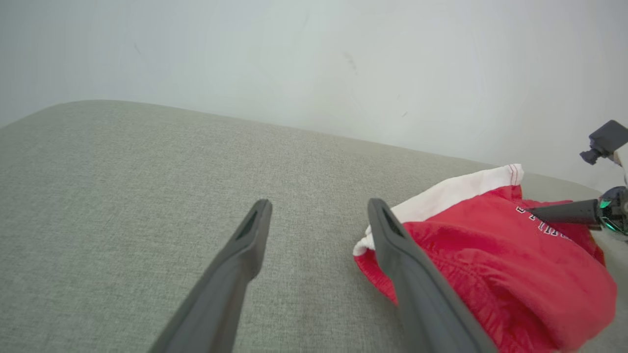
> What depth would a depth sensor at the camera report for the counter @ [123, 172]?
[a] 11.4 centimeters
[b] 21.7 centimeters
[c] 6.0 centimeters
b
> From this vantage point, how far off is the spot at [500, 245]?
[a] 9.8 centimeters
[b] 16.7 centimeters
b
> What's the range from the camera to the spot at [133, 105]?
[a] 60.6 centimeters
[b] 34.7 centimeters
[c] 106.0 centimeters
b
> What is the distance between the camera and the spot at [557, 269]?
[a] 16.9 centimeters
[b] 11.2 centimeters
a
